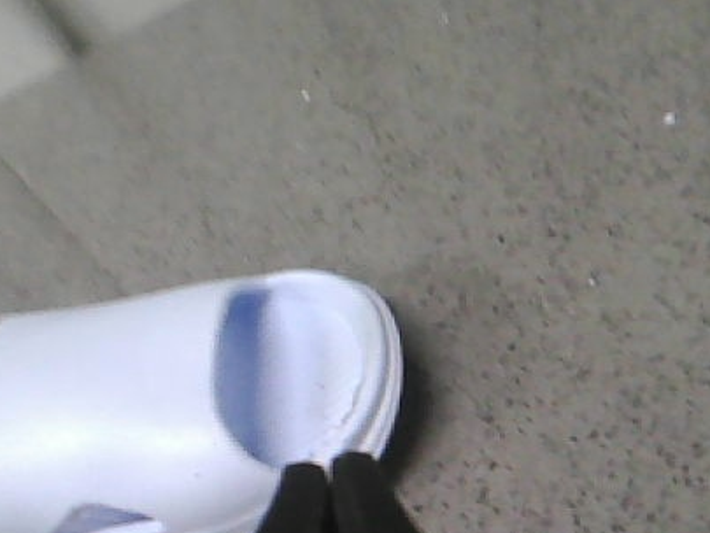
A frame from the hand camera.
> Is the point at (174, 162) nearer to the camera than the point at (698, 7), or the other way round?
The point at (698, 7) is nearer.
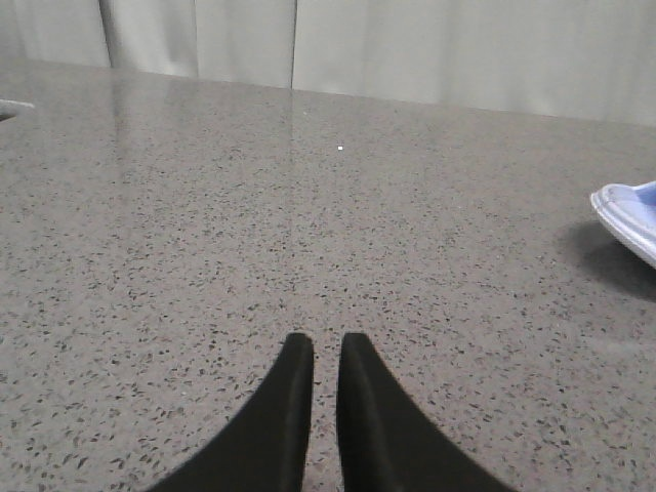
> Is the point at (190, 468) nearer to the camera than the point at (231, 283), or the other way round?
The point at (190, 468) is nearer.
